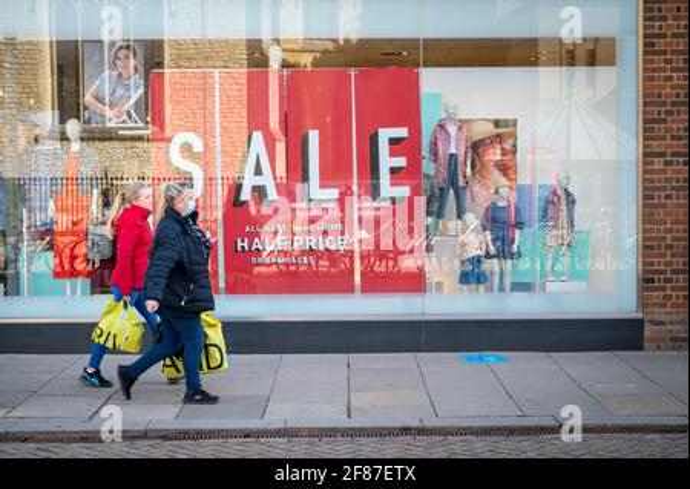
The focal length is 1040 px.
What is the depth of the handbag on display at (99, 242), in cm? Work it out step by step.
Endpoints: (100, 224), (100, 261)
Physical span: about 39.4 cm
Span in pixels = 261 - 224 = 37 px
Distance = focal length * physical span / span in pixels = 1040 * 39.4 / 37 = 1107.5 cm
